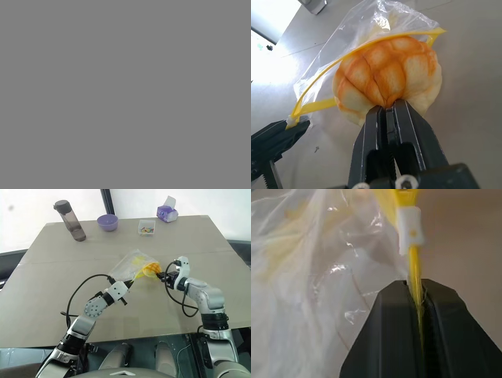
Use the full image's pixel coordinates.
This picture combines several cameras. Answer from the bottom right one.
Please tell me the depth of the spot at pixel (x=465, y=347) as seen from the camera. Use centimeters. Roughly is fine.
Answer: 7 centimeters.
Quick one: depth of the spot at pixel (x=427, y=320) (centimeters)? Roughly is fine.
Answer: 8 centimeters.
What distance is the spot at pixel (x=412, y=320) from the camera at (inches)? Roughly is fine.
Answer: 3 inches.
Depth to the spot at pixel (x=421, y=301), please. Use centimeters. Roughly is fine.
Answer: 8 centimeters.
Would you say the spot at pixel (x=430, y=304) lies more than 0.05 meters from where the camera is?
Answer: Yep.
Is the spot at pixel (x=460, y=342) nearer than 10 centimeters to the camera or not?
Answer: Yep.
